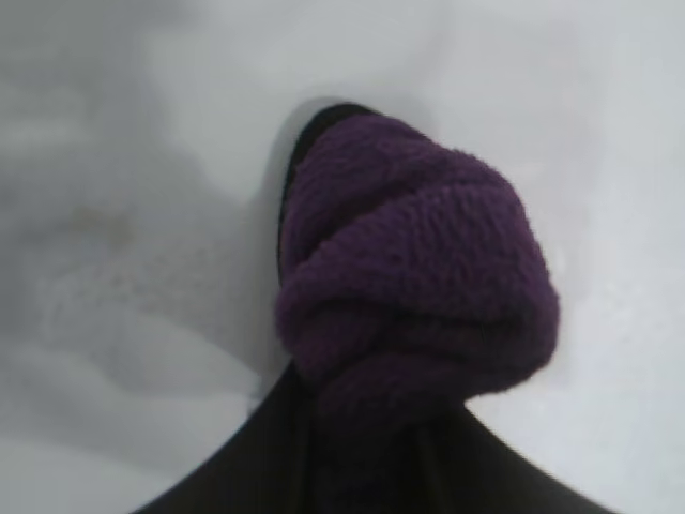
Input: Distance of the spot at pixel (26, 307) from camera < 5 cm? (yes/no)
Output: No
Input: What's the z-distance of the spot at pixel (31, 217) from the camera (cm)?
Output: 13.2 cm
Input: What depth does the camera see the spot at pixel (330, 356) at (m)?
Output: 0.093 m
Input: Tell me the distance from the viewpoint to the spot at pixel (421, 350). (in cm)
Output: 9.0 cm
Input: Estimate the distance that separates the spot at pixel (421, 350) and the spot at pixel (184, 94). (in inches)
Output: 3.3 in
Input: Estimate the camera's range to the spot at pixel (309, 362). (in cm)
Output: 9.5 cm
